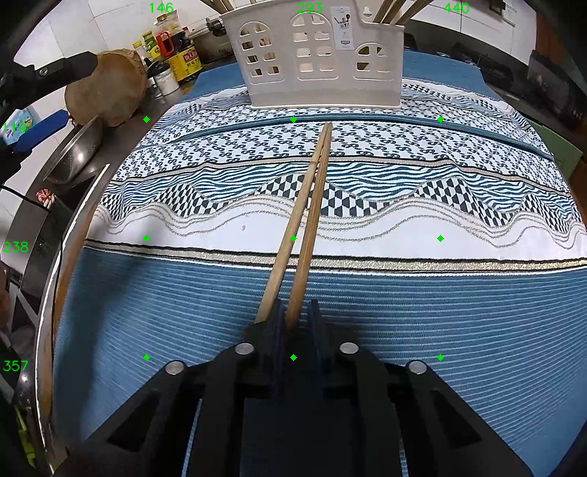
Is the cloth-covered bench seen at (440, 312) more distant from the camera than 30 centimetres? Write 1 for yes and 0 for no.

0

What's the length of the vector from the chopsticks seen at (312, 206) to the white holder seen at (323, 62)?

about 16.7 centimetres

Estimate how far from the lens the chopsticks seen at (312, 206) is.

about 16.3 centimetres

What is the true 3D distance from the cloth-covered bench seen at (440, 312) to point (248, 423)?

about 13.2 centimetres

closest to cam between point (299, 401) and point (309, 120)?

point (299, 401)

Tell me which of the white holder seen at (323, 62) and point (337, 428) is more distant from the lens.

the white holder seen at (323, 62)

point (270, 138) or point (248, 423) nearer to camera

point (248, 423)

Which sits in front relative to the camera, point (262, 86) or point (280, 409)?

point (280, 409)

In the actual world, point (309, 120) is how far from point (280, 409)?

about 25.7 centimetres

